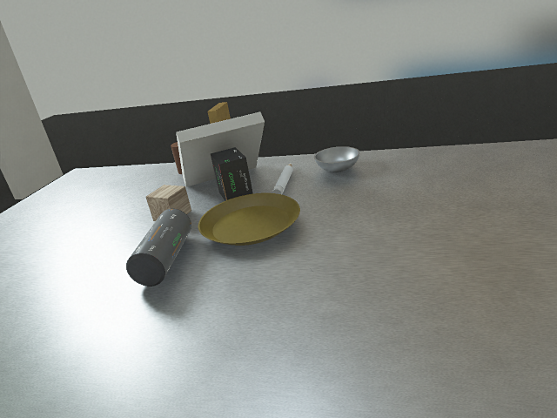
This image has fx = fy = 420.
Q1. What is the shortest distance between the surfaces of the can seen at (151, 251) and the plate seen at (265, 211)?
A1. ~1 centimeter

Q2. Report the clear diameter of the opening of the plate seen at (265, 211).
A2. ~16 centimeters

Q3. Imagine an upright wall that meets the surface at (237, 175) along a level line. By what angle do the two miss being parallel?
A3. ~0°

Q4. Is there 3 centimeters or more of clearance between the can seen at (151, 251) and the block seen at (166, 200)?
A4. yes

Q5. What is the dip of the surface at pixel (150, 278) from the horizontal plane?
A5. ~90°

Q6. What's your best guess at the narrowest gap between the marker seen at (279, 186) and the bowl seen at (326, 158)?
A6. ~5 centimeters

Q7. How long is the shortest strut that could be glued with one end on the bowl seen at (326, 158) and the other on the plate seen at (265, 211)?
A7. ~12 centimeters

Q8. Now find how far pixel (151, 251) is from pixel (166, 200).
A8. ~17 centimeters

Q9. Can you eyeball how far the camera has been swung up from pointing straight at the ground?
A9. ~64°

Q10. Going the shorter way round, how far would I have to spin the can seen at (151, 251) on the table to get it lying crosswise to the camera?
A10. ~84°

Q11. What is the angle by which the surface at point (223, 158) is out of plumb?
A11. ~89°

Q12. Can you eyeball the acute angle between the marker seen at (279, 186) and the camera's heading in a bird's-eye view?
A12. ~16°

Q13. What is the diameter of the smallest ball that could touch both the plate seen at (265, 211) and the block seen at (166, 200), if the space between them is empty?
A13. ~6 centimeters

